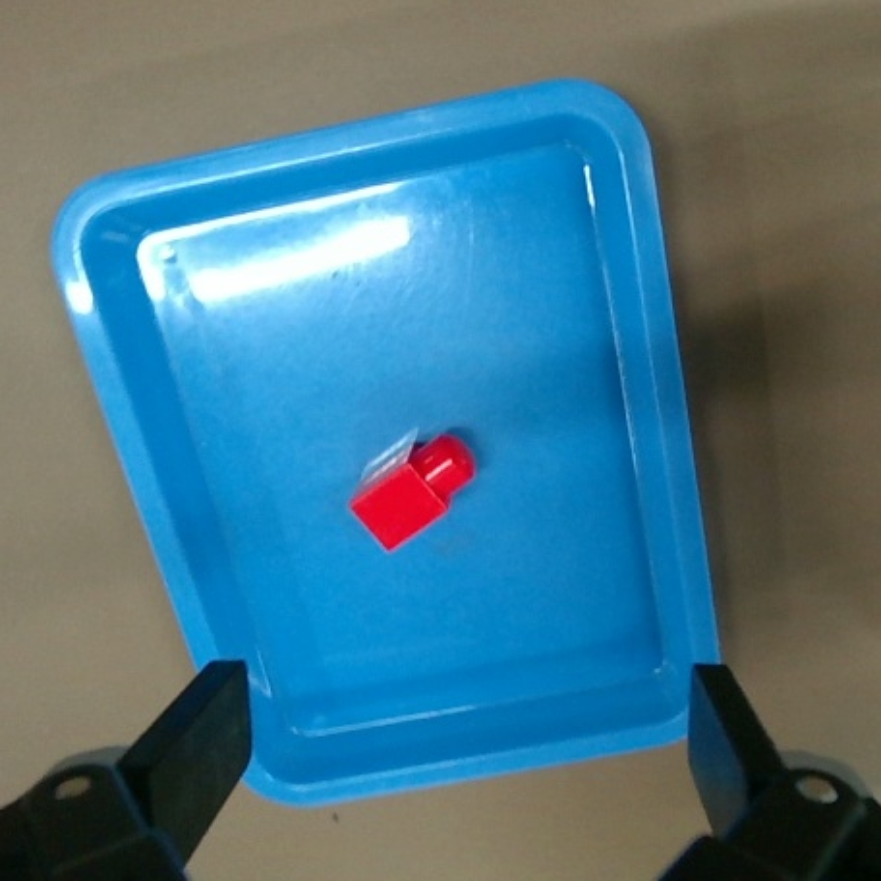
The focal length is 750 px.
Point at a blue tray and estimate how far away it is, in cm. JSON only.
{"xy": [288, 302], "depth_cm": 35.8}
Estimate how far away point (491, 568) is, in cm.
39.8
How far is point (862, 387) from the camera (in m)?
0.376
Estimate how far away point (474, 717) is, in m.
0.418
